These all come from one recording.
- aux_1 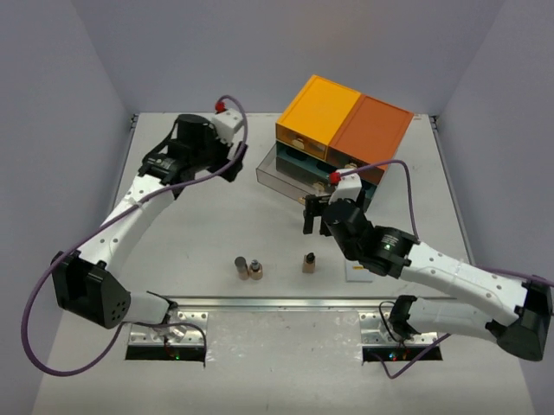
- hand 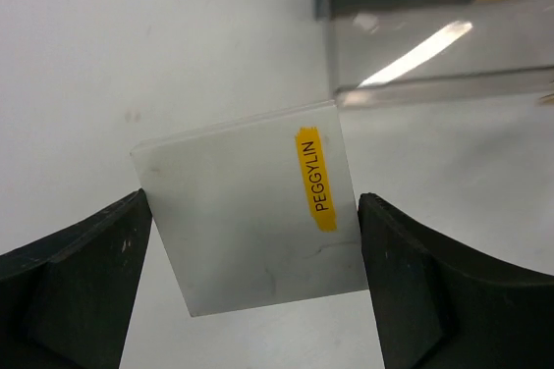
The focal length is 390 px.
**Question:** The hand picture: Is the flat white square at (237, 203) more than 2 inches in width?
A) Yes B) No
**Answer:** A

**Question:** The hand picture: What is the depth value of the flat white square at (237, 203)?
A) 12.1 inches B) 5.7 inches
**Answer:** B

